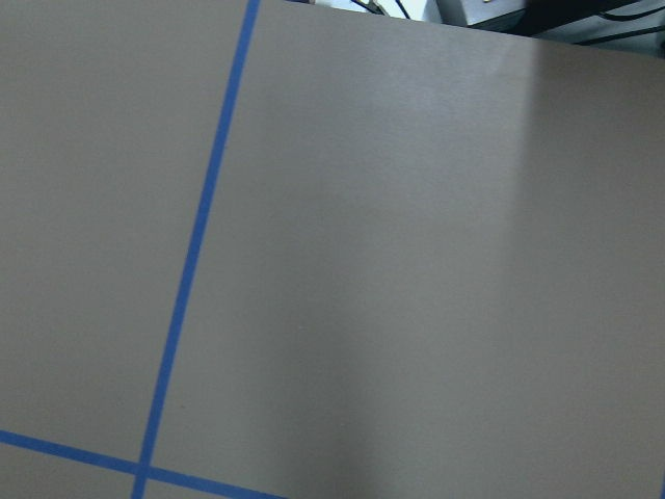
What is the distance between the camera and the spot at pixel x=536, y=358? -> Roughly 369 millimetres from the viewpoint.
Depth estimate for the spot at pixel x=308, y=322, please. -> The spot at pixel x=308, y=322 sits about 383 millimetres away.
What depth does the camera see the spot at pixel x=494, y=239 at? -> 376 millimetres or so.
what is distance between the spot at pixel x=494, y=239 and the spot at pixel x=116, y=388 -> Close to 326 millimetres.
What depth would a depth sensor at the camera report for the spot at pixel x=494, y=77? -> Roughly 382 millimetres.
Estimate the distance that separates the spot at pixel x=494, y=77 and the spot at pixel x=308, y=322. -> About 245 millimetres, straight-line.
What's the distance from my viewpoint to the spot at pixel x=283, y=48? -> Somewhere near 396 millimetres.
